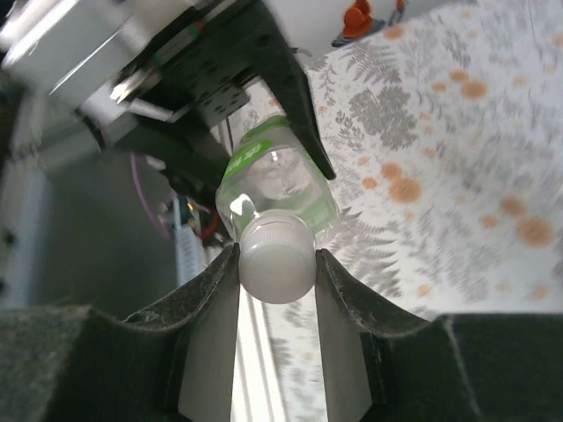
(1) Estimate how far from the lens the white cap located at (x=277, y=259) is. Use mm. Answer in a sentence.
Solution: The scene depth at the white cap located at (x=277, y=259) is 135 millimetres.
